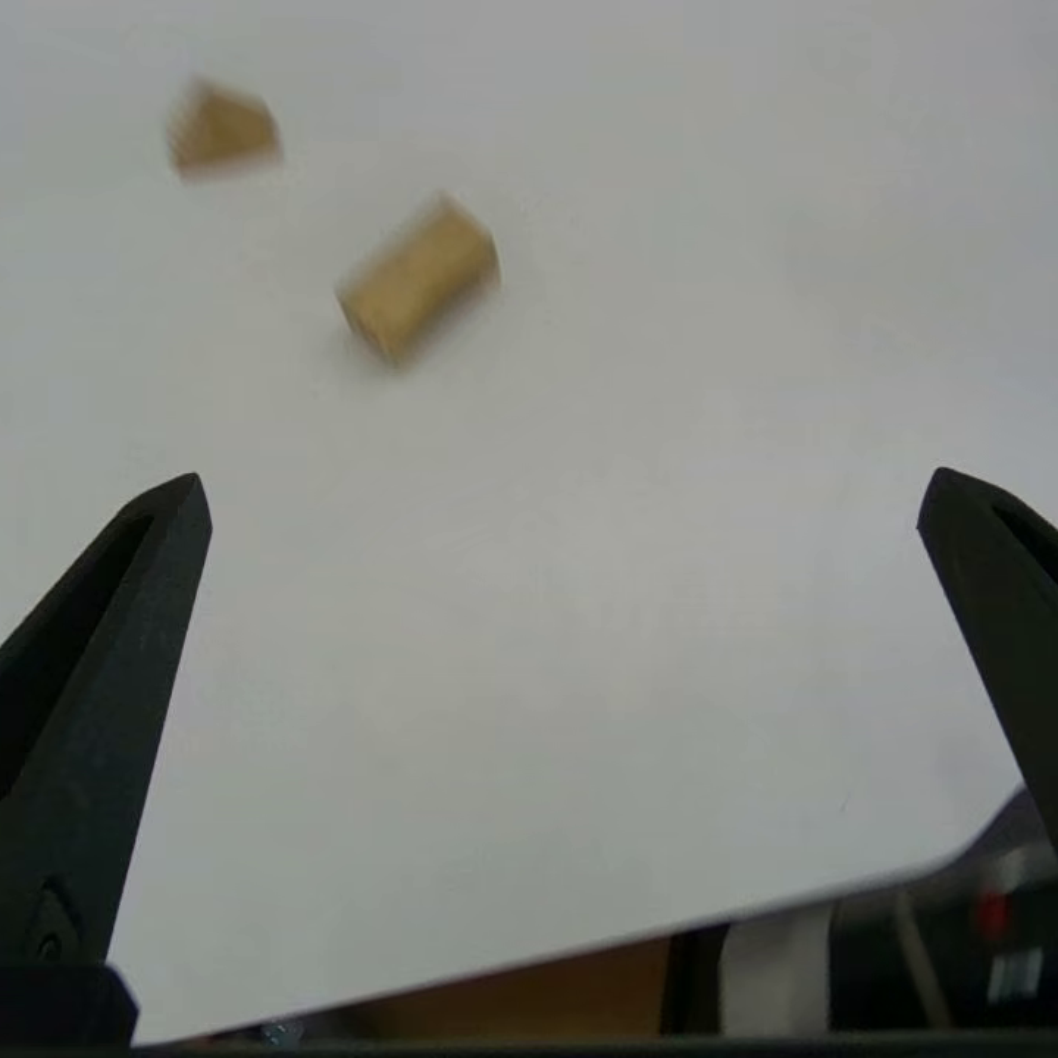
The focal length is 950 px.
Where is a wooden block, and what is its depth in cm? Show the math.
Pixel: (432, 266)
Opposite edges: (362, 335), (481, 226)
Apparent size = √((481 − 362)² + (335 − 226)²) = 161 px
Actual size ≈ 6.5 cm
Distance = focal length × actual size ÷ apparent size = 950 × 6.5 ÷ 161 = 38.4 cm
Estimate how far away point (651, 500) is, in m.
0.372
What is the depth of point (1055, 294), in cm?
38.8
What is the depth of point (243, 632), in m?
0.364
